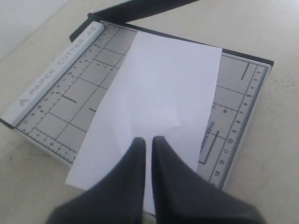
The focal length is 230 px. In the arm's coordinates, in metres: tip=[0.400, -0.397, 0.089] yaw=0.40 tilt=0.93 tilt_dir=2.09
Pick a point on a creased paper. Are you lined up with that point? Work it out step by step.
Creased paper: pixel (159, 98)
Going straight down, the gripper lands at: (168, 199)
Offset right in the picture ≈ -0.002 m
Offset up in the picture ≈ 0.081 m
Picture right, in the arm's axes = (cos(yaw), sin(yaw)) = (cos(0.40), sin(0.40)) = (0.921, 0.389)
Picture up, in the arm's axes = (-sin(yaw), cos(yaw)) = (-0.389, 0.921)
Move = offset right * picture right + offset up * picture up = -0.002 * (0.921, 0.389) + 0.081 * (-0.389, 0.921) = (-0.033, 0.074) m
Target = tip + move = (0.400, -0.397) + (-0.033, 0.074) = (0.367, -0.323) m
Length of the move = sqrt((-0.033)^2 + 0.074^2) = 0.081 m
Lined up (within 0.02 m)? 0.081 >= 0.02, so no
